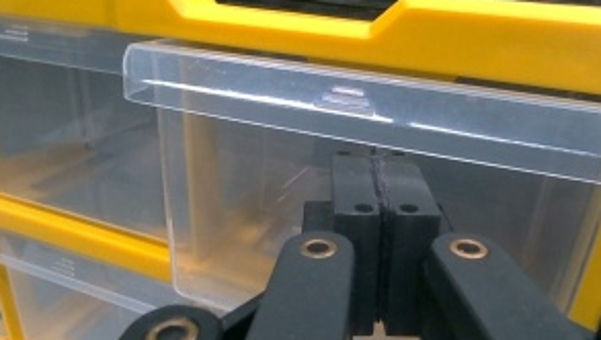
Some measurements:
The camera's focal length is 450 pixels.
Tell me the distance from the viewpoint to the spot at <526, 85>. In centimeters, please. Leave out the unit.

9.4

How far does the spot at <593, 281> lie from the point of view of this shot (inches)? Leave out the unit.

4.0

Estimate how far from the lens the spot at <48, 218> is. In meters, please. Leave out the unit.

0.198

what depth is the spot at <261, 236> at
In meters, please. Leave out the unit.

0.155

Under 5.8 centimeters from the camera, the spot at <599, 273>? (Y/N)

N.

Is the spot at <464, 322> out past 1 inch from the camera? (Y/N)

Y.

